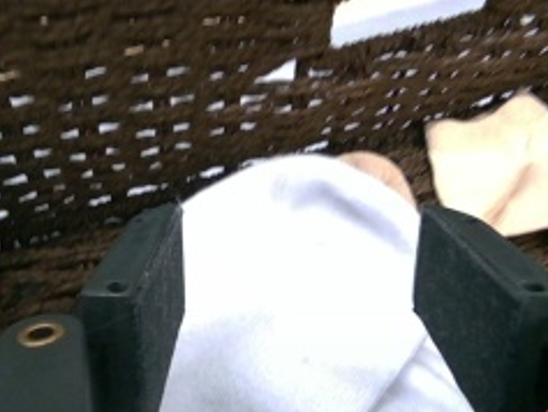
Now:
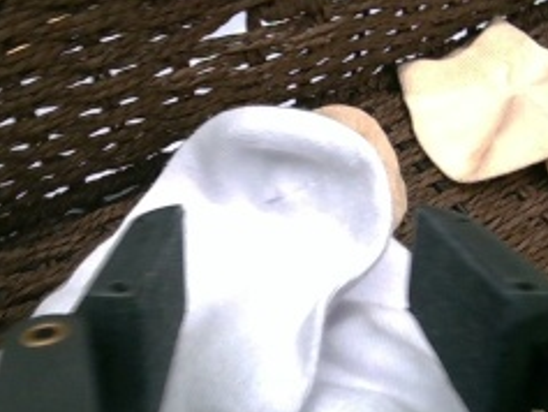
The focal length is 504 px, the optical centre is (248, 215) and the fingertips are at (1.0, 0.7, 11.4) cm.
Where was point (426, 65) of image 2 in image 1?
[452, 126]
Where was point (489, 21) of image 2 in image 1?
[514, 91]
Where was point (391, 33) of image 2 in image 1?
[423, 93]
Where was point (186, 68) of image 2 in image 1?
[236, 104]
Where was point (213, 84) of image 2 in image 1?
[258, 121]
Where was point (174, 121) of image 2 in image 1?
[217, 150]
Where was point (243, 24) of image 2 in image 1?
[293, 72]
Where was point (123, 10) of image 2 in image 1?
[191, 49]
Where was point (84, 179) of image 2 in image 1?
[126, 192]
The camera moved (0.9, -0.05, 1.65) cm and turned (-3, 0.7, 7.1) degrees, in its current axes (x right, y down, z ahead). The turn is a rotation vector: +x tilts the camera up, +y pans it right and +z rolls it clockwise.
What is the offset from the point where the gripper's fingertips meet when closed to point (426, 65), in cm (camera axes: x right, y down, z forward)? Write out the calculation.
Same point in image 1: (452, 126)
Lens distortion: small, but there's too little parallax to triangulate reliably
Depth by eye ~ 22.6 cm
Right of the camera = (x - centre x) * depth / focal length = (426 - 248) * 22.6 / 504 = 8.0 cm
Down from the camera = (y - centre y) * depth / focal length = (65 - 215) * 22.6 / 504 = -6.7 cm
From the fingertips = (right, down, depth) - fingertips = (8.0, -6.7, 22.6) - (1.0, 0.7, 11.4) = (7.0, -7.4, 11.2) cm
Between the fingers? no
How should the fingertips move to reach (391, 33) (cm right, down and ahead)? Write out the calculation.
Same point in image 1: (423, 93)
Lens distortion: small
Corrected for the turn = (423, 93) rotated by (3, -0.7, -7.1) degrees = (401, 45)
Shift in y = 45 - 33 = 12 px
Pixels from centre = 45 - 215 = -170 px
Depth = (focal length * move down - pixels from centre * move ahead) / shift = (504 * (-0.05) - (-170) * 1.65) / 12 = (-25.2 - (-280.5)) / 12 = 255.3 / 12 = 21.3 cm
Right of the camera = (x - centre x) * depth / focal length = (391 - 248) * 21.3 / 504 = 6.0 cm
Down from the camera = (y - centre y) * depth / focal length = (33 - 215) * 21.3 / 504 = -7.7 cm
From the fingertips = (right, down, depth) - fingertips = (6.0, -7.7, 21.3) - (1.0, 0.7, 11.4) = (5.0, -8.4, 9.9) cm
Between the fingers? no
